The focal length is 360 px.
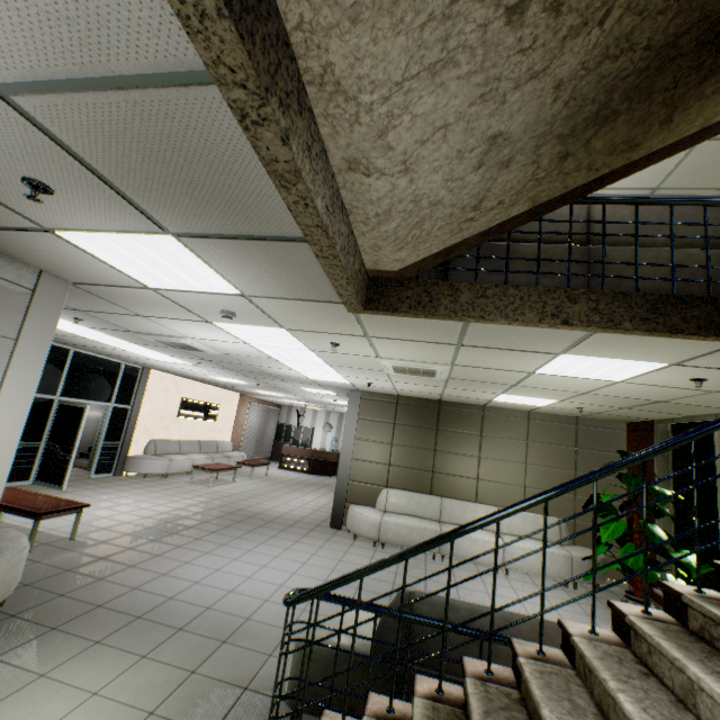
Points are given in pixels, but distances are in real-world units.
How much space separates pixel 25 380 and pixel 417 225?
151 inches

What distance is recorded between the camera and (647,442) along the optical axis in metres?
7.07

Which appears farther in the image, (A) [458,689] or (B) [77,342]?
(B) [77,342]

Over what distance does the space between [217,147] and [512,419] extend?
8.23 metres

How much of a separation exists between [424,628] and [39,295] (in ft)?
14.7

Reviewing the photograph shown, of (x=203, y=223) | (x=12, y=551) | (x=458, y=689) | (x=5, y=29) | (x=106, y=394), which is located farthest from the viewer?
(x=106, y=394)

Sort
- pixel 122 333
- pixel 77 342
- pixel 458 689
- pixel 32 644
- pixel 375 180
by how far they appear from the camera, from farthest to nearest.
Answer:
pixel 77 342 > pixel 122 333 > pixel 32 644 > pixel 458 689 > pixel 375 180

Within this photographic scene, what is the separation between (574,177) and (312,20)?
223cm

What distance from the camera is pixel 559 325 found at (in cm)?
268

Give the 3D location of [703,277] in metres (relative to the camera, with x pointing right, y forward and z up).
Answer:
(2.77, 2.90, 0.67)

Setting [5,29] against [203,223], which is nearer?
[5,29]

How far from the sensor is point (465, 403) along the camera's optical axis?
8.55 m

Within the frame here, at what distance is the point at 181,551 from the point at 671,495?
20.6 ft

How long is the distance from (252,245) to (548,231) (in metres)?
2.58

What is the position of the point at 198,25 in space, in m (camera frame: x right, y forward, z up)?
(-0.43, 0.97, 0.90)

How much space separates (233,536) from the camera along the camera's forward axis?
6828mm

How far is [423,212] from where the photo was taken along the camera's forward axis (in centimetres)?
228

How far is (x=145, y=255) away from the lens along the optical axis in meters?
2.75

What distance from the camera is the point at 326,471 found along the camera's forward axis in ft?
57.7

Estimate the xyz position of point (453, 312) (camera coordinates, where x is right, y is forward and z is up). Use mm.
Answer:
(739, 2832, 376)

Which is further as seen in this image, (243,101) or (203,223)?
(203,223)

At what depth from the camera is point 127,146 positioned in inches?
62.8

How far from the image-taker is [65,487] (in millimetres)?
8203
